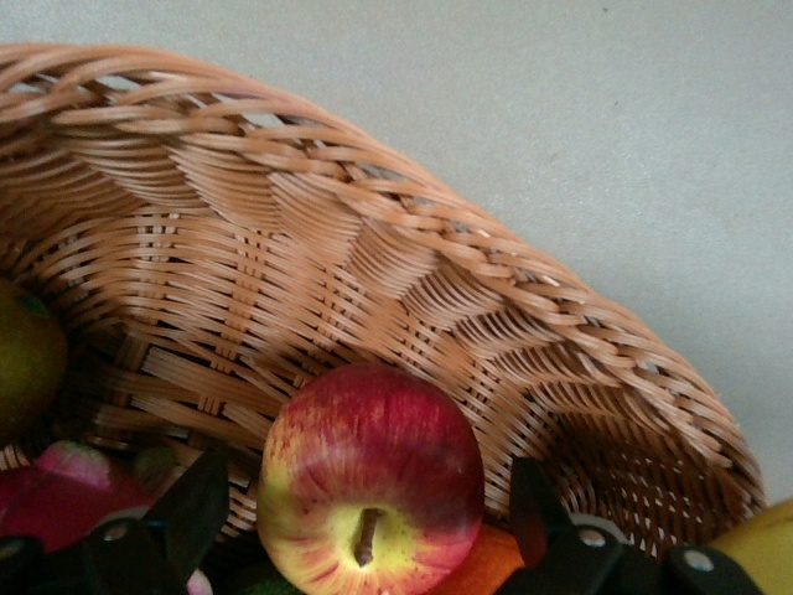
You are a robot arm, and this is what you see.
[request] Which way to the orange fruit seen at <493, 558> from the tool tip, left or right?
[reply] right
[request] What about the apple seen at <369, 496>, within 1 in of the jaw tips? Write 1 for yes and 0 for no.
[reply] 0
